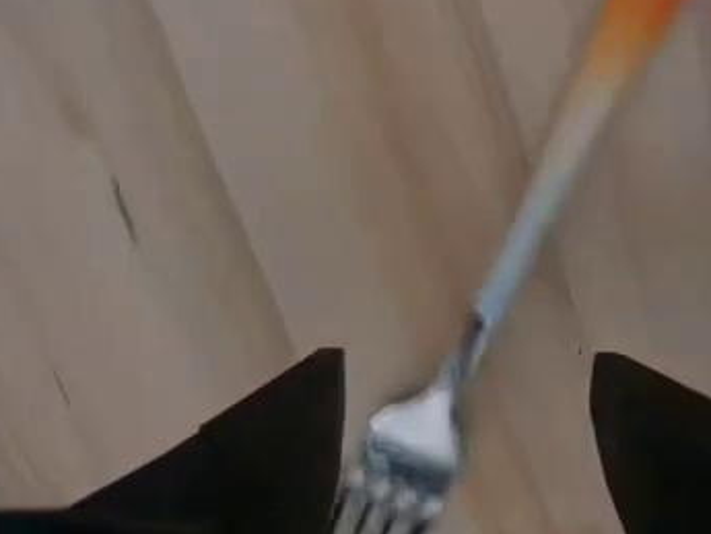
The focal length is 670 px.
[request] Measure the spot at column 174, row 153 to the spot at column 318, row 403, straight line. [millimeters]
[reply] About 64 mm.
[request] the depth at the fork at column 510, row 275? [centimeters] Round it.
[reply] About 12 cm.
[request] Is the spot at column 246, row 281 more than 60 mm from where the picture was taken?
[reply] Yep.
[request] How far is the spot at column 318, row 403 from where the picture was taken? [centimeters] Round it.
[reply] About 8 cm.
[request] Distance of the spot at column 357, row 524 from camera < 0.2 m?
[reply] Yep.
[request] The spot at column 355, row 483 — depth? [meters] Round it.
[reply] About 0.14 m.
